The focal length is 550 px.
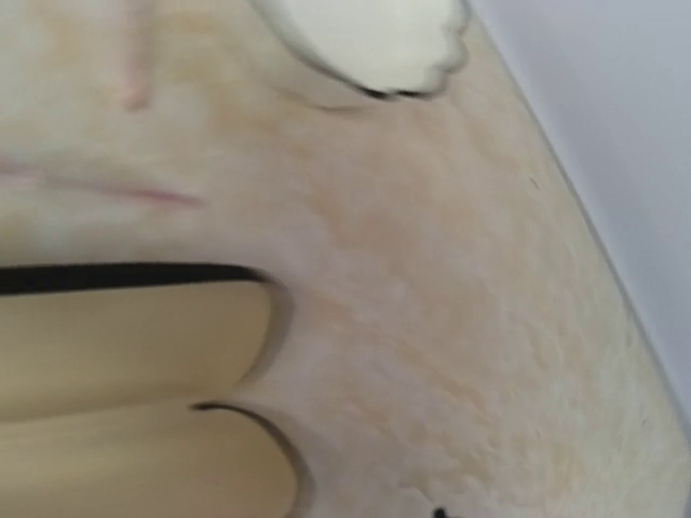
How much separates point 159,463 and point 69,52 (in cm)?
16.0

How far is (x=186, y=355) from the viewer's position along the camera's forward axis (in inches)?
7.23

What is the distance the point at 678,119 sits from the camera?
36.2 centimetres

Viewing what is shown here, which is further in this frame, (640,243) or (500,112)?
(640,243)

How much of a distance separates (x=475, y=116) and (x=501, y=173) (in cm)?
4.2

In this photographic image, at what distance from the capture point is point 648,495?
41.9cm

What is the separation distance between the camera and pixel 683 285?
439 mm

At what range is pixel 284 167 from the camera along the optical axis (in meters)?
0.252

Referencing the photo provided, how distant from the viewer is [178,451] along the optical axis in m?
0.187

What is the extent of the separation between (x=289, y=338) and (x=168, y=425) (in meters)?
0.068

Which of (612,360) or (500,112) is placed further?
(612,360)

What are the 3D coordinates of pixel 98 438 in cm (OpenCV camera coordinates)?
(-8.3, 6.2, 17.5)

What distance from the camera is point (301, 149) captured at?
260mm

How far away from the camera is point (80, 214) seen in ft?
0.631

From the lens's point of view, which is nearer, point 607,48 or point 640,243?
point 607,48

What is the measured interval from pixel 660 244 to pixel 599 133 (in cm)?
11.3

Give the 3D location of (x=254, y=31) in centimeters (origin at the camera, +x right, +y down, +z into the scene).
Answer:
(-4.0, -10.7, 24.6)

